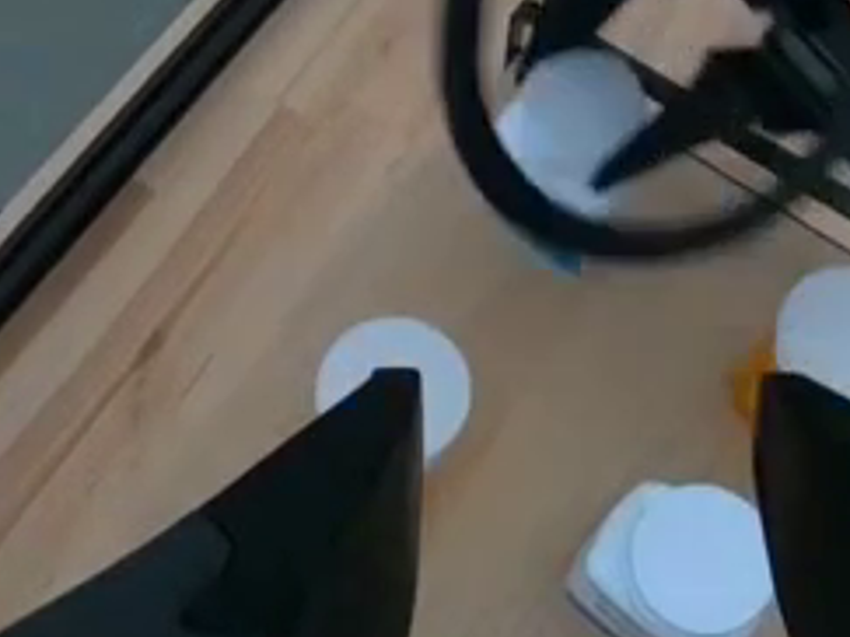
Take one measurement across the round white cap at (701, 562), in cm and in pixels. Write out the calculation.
True size ≈ 3.7 cm
Edges: (701, 488), (701, 631)
Size in the image = 631 - 488 = 143 px
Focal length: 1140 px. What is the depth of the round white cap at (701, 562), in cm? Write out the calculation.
Depth = focal length * true size / size in the image = 1140 * 3.7 / 143 = 29.5 cm
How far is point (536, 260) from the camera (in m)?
0.419
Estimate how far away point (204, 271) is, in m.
0.563
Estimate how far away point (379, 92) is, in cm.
61.3
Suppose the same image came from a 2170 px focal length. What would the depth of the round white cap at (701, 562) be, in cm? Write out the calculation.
Depth = focal length * true size / size in the image = 2170 * 3.7 / 143 = 56.1 cm
